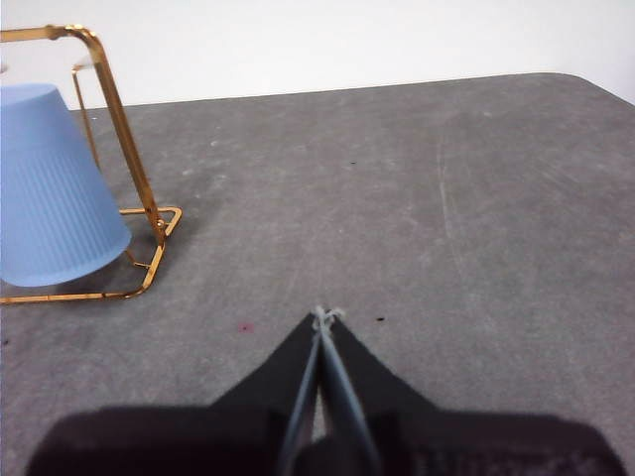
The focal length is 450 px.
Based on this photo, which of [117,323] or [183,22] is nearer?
[117,323]

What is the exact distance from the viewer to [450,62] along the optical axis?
2.299ft

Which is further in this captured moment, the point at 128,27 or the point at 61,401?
the point at 128,27

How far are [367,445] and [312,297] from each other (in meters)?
0.240

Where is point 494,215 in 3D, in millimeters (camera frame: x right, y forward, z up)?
(144, 383, 18)

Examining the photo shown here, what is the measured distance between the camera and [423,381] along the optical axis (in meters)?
0.250

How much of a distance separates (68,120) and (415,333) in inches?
9.78

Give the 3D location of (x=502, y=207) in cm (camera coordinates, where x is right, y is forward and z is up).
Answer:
(15.4, 39.1, 2.5)

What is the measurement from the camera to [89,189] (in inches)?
11.04

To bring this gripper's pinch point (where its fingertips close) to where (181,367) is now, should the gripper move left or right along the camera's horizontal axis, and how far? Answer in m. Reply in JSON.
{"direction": "left", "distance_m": 0.086}

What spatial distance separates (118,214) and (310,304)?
14.7cm

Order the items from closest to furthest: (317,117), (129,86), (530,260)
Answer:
(530,260) → (317,117) → (129,86)

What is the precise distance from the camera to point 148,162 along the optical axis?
527 mm

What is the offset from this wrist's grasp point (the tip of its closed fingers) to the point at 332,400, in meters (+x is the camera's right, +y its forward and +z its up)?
(0.002, -0.032, -0.011)

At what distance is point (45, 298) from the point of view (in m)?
0.327

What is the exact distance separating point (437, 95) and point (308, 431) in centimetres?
63.2

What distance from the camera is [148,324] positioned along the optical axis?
0.301 m

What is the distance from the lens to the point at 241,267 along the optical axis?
347 millimetres

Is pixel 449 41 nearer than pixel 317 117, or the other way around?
pixel 317 117

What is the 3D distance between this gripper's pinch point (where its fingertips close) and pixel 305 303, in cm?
17.6

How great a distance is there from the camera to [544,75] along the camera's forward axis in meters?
0.711

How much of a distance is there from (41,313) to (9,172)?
0.117 meters

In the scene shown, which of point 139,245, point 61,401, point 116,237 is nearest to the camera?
point 61,401

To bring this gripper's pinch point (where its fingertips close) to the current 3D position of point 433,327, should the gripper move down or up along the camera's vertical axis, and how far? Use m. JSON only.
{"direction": "down", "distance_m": 0.032}

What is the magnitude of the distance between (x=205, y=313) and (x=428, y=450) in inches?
10.70

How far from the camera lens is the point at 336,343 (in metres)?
0.107

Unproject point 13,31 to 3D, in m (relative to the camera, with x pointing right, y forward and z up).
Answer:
(-0.196, 0.279, 0.129)
